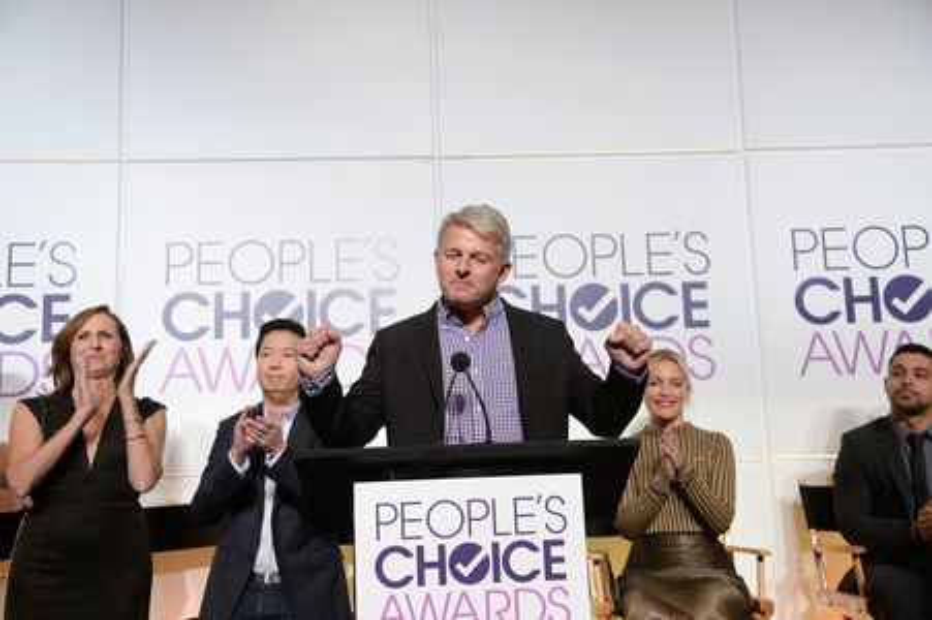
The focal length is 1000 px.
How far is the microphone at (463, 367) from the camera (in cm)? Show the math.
Opposite edges: (456, 351), (487, 443)
Real size across the view: about 20.6 cm
Size in the image = sqrt((487 - 456)^2 + (443 - 351)^2) = 97 px
Depth = focal length * real size / size in the image = 1000 * 20.6 / 97 = 212.4 cm
